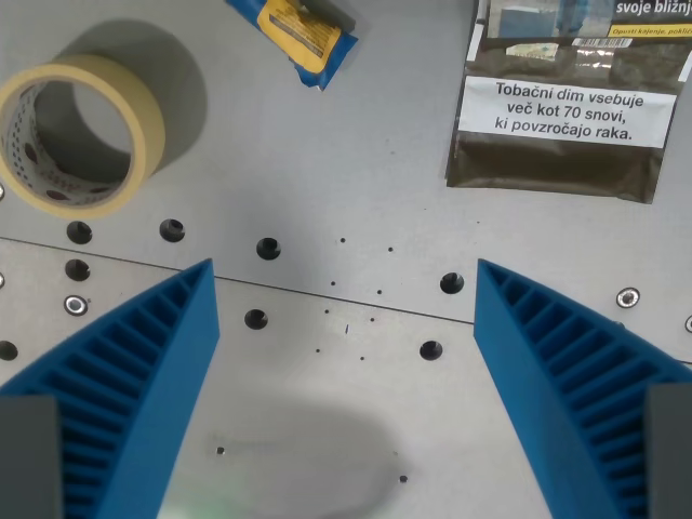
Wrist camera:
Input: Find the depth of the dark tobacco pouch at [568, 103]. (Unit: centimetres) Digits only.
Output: 43.3
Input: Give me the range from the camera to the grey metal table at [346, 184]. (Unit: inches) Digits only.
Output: 18.2
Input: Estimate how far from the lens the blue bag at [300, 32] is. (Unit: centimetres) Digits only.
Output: 38.9
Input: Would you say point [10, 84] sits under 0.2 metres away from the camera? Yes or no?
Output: No
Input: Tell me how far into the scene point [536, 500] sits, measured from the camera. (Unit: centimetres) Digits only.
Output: 57.8
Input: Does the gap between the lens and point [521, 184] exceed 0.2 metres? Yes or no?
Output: Yes
